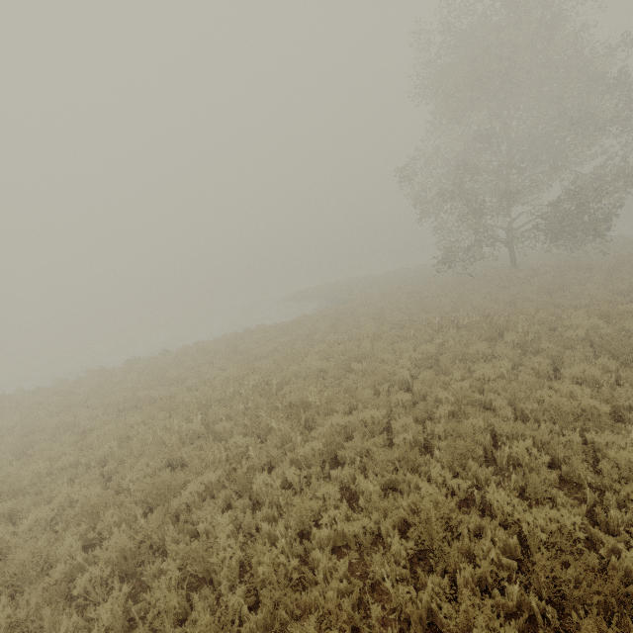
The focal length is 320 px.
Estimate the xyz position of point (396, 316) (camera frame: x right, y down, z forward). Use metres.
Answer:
(4.35, -0.03, 17.28)

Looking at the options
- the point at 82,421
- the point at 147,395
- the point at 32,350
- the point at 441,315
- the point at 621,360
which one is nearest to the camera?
the point at 621,360

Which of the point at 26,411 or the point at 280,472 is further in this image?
the point at 26,411

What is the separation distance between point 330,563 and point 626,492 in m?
4.29

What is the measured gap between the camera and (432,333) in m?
13.2

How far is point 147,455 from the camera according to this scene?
26.5 feet

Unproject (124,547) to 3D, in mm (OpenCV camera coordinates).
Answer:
(-3053, 3666, 5023)

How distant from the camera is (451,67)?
2095 cm

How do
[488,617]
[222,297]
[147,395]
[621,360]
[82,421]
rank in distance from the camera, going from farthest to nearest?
[222,297]
[147,395]
[82,421]
[621,360]
[488,617]

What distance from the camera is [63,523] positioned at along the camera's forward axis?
6.27 meters

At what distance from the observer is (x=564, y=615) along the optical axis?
11.8 ft

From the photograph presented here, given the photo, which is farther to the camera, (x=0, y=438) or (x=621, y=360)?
(x=0, y=438)

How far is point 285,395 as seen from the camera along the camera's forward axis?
9.95 m

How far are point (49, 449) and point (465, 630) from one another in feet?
37.1

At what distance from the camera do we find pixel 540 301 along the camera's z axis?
49.4ft

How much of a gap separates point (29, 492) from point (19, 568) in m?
3.65

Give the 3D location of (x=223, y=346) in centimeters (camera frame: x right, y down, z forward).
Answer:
(-509, 164, 1723)

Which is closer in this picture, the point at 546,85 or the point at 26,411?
the point at 26,411

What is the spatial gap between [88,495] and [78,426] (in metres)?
6.11

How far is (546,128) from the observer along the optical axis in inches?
790

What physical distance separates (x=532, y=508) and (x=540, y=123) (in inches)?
958

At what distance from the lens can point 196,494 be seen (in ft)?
20.7

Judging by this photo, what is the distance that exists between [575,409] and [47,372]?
2950 centimetres
